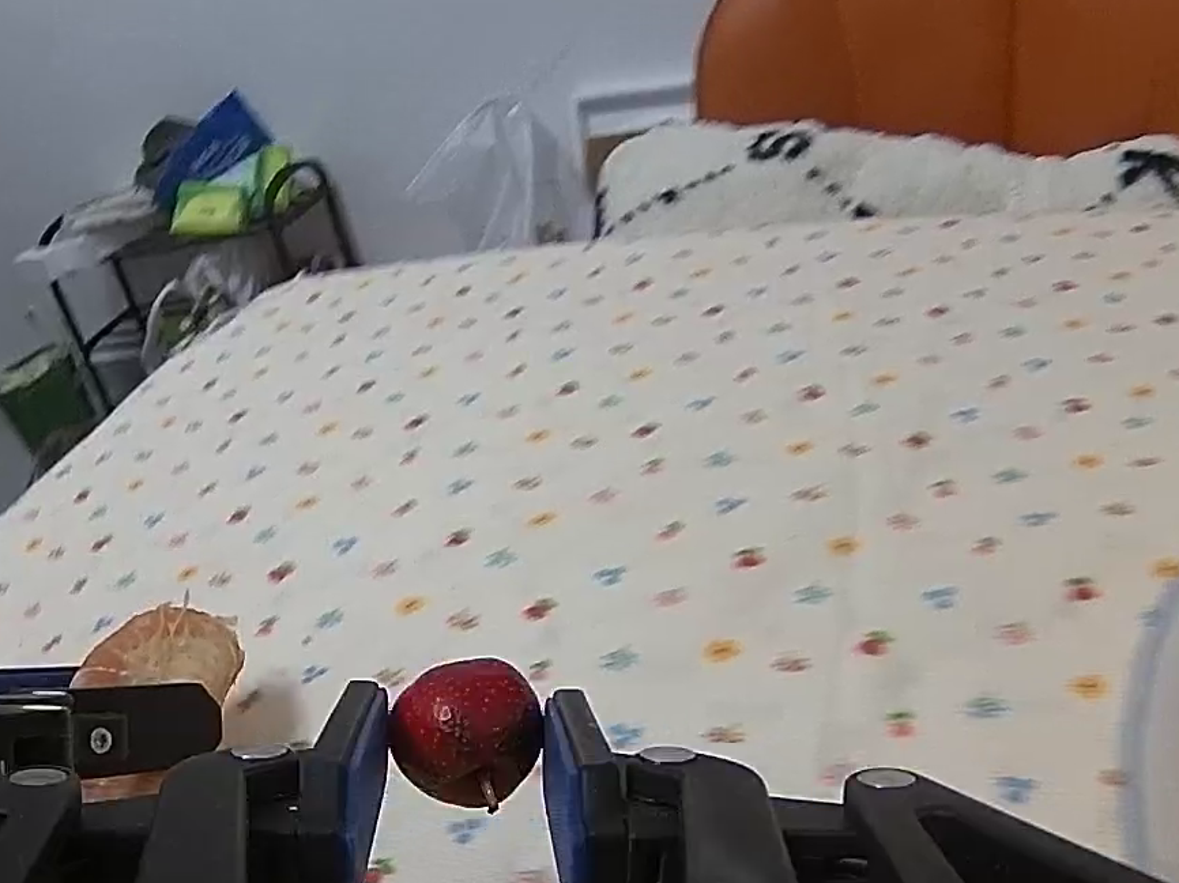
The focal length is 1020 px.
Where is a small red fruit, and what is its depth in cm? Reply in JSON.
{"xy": [469, 719], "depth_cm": 13.0}
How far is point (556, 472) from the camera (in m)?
0.321
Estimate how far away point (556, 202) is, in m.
1.581
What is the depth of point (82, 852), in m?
0.083
